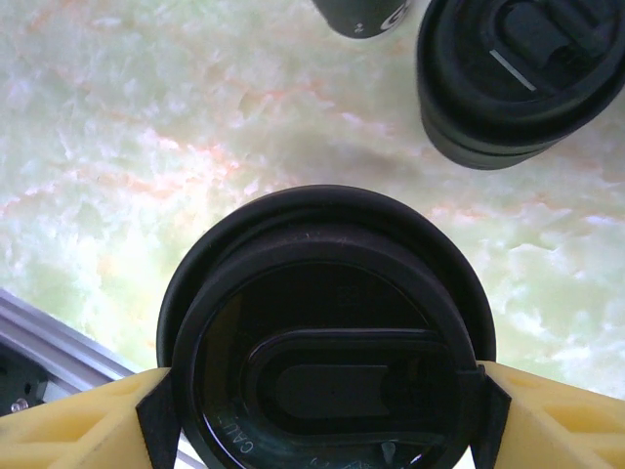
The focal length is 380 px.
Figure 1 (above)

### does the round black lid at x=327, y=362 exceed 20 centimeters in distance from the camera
nope

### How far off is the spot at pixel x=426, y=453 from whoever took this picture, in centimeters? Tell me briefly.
I'd estimate 8.7 centimeters.

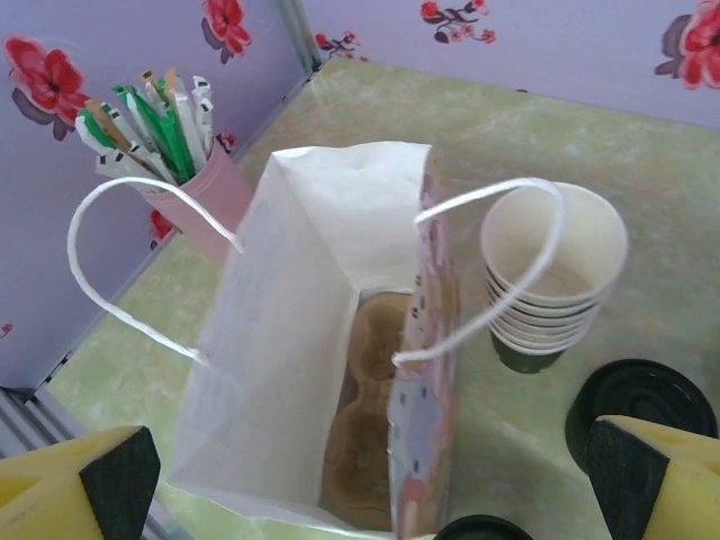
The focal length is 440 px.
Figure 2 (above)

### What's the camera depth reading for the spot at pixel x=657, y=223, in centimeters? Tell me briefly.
Around 49.2 centimeters.

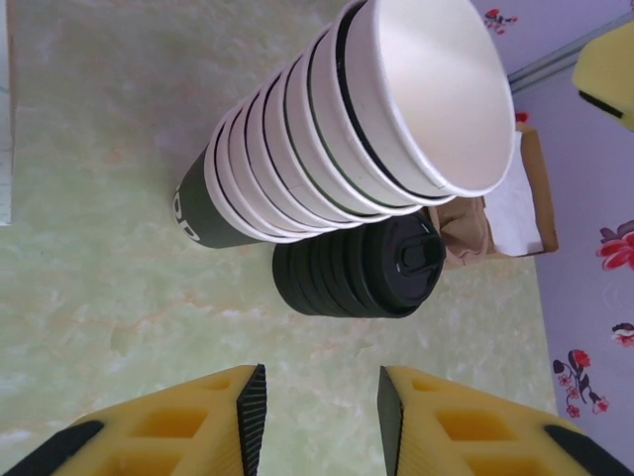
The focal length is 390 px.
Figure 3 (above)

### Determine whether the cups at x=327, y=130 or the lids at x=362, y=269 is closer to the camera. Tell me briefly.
Looks like the cups.

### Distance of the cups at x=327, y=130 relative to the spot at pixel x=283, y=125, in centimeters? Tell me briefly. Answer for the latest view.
Somewhere around 2.6 centimeters.

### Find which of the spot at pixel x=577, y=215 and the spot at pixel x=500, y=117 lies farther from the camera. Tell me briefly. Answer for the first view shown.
The spot at pixel x=577, y=215 is further.

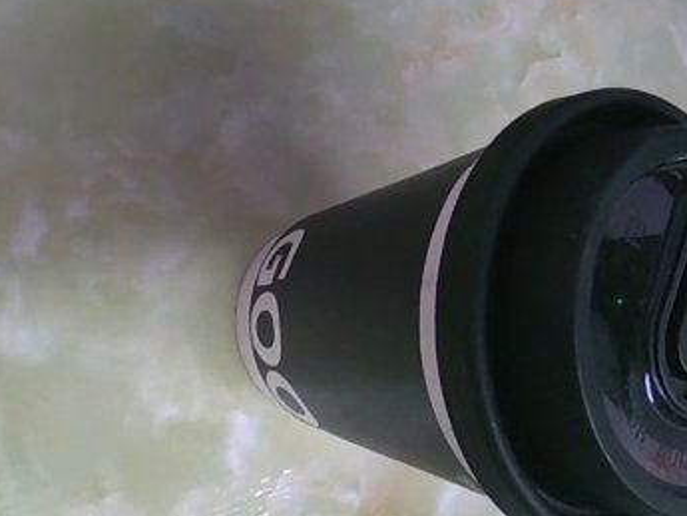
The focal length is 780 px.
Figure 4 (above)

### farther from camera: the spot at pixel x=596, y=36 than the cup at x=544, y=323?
yep

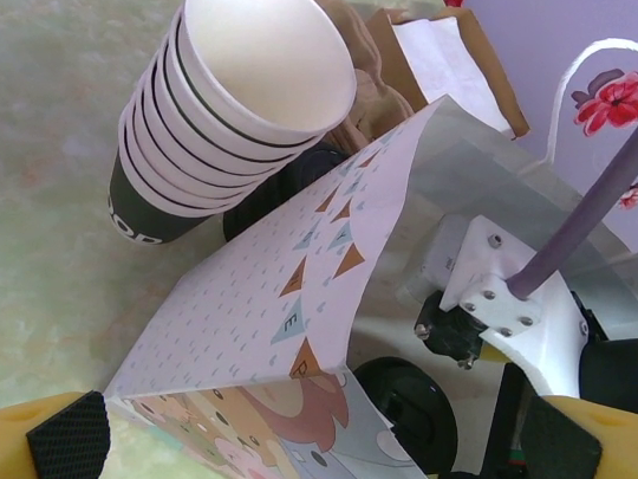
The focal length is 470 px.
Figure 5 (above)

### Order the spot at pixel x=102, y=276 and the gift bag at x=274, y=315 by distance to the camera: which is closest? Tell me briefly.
The gift bag at x=274, y=315 is nearer the lens.

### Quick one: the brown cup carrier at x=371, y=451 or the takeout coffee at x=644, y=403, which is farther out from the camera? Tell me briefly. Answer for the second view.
The brown cup carrier is deeper.

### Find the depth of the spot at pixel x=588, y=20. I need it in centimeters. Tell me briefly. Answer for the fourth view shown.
That's 33.1 centimeters.

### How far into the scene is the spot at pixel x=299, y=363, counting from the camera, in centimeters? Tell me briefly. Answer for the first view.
8.6 centimeters.

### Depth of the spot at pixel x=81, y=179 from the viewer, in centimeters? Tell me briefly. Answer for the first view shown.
34.0 centimeters, roughly.

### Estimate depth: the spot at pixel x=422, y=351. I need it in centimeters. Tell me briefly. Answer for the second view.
Depth: 21.2 centimeters.

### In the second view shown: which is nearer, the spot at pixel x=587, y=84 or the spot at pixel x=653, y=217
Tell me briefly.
The spot at pixel x=653, y=217, it seems.

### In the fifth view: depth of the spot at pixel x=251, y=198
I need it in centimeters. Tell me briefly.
It's about 35.9 centimeters away.

